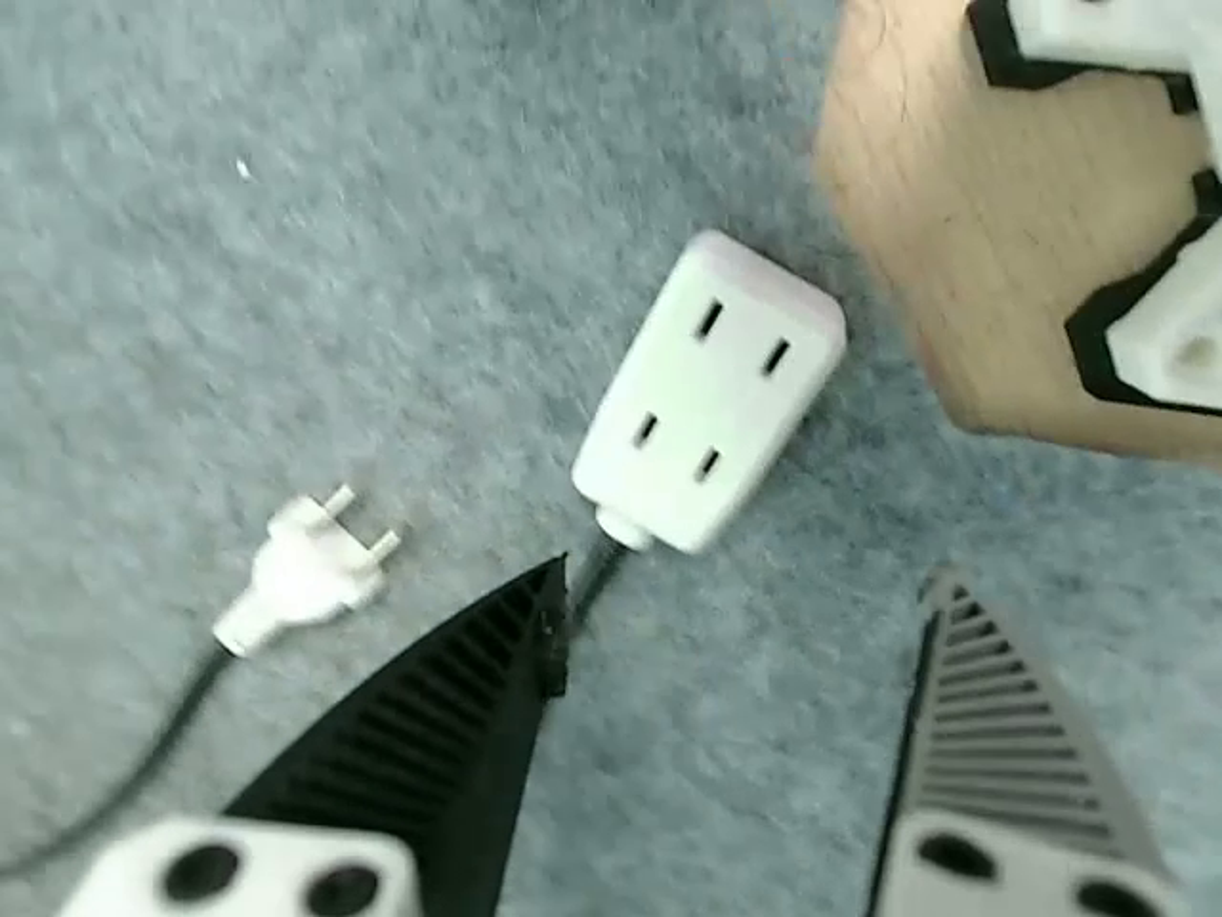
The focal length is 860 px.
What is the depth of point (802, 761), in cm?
18.1
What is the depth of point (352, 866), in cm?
7.4
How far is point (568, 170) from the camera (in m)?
0.153
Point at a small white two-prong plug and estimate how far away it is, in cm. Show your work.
Pixel: (312, 574)
Edges: (264, 545), (337, 615)
Size in pixels = √((337 − 264)² + (615 − 545)²) = 101 px
Actual size ≈ 2.1 cm
Distance = focal length × actual size ÷ size in pixels = 860 × 2.1 ÷ 101 = 17.9 cm
